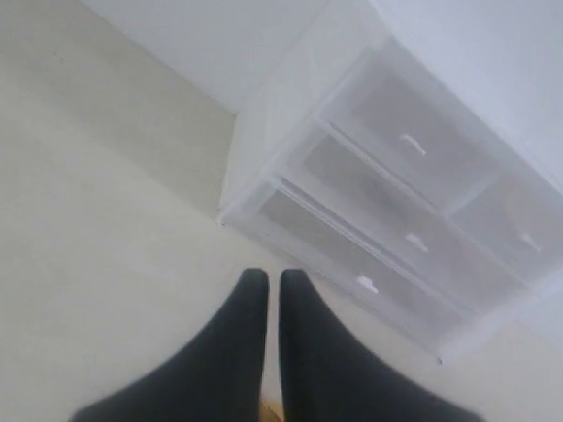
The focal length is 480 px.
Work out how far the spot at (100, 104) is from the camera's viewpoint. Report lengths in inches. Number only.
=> 18.1
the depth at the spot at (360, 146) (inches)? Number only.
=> 15.6
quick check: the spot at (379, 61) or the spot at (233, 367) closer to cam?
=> spot at (233, 367)
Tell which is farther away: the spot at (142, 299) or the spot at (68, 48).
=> spot at (68, 48)
